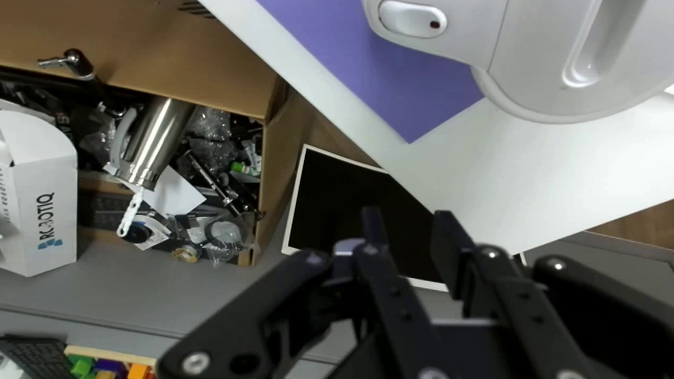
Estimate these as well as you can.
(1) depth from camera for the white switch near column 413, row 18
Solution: The depth is 20cm.
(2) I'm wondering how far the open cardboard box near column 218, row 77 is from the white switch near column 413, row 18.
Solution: Around 66cm, point to point.
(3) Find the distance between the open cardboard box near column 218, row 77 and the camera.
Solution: Depth: 78cm.
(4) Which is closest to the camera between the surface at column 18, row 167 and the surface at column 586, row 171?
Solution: The nearer one is the surface at column 586, row 171.
